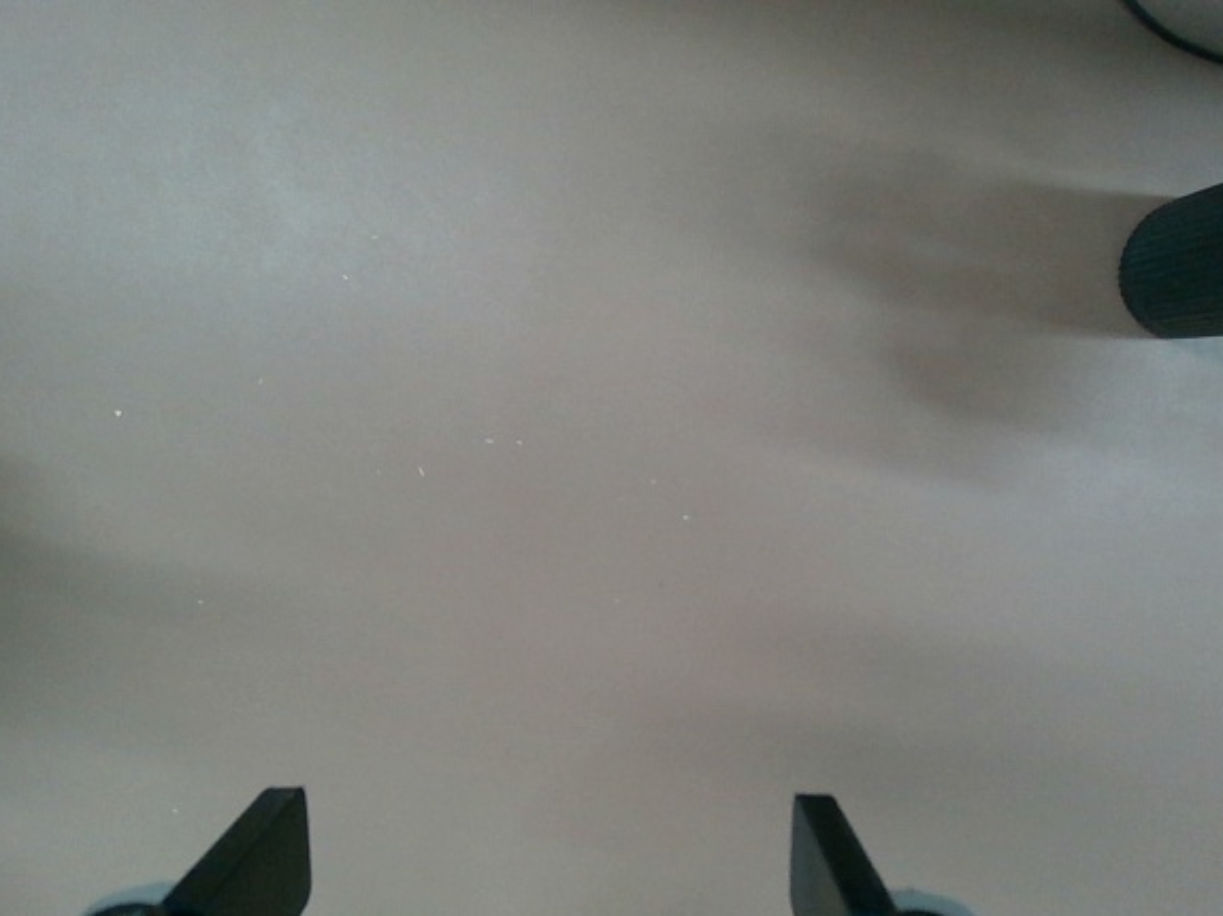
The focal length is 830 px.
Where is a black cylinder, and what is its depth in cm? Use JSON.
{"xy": [1207, 260], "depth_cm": 46.1}
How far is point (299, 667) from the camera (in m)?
0.614
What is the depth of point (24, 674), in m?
0.614
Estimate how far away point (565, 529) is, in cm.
59.7
